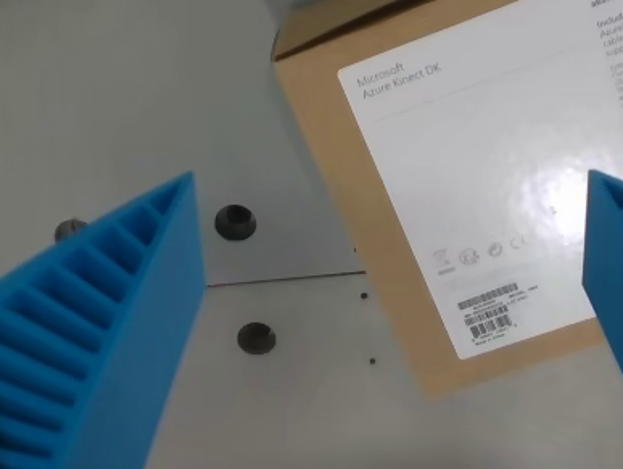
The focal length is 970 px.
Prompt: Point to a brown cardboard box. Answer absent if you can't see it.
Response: (345, 116)

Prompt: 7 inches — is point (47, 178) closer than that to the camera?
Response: no

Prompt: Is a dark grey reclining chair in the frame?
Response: no

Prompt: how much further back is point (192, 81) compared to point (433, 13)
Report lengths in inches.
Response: 3.1 inches

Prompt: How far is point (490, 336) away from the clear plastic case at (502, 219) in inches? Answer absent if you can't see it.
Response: absent

